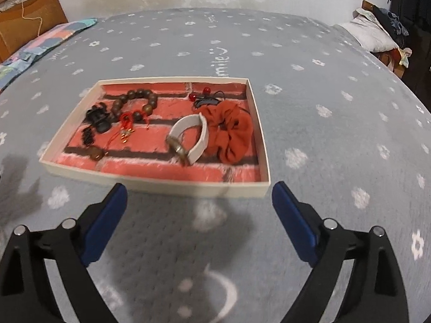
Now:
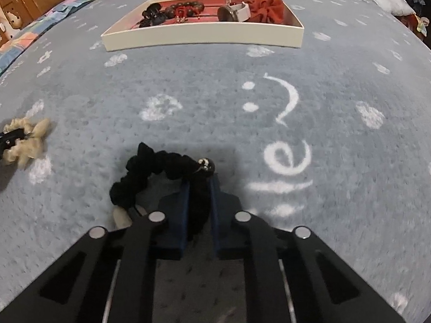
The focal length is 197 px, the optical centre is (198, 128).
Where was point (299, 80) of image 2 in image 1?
[244, 274]
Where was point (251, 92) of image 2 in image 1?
[187, 295]
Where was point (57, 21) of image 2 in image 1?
[20, 72]
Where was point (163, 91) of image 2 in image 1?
[104, 278]
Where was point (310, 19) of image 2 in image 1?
[287, 117]
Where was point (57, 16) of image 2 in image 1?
[20, 66]
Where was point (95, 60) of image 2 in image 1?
[40, 186]
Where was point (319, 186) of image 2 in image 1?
out of view
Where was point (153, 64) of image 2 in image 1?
hidden
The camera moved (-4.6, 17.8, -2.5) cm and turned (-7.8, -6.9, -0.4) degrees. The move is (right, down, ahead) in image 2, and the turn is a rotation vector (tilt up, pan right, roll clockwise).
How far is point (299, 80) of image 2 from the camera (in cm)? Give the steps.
Same point in image 1: (244, 274)
Lens distortion: too large to triangulate
Depth by eye ≈ 19.2 cm
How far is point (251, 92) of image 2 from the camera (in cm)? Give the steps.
Same point in image 1: (187, 295)
Lens distortion: too large to triangulate
Depth by eye ≈ 18.6 cm
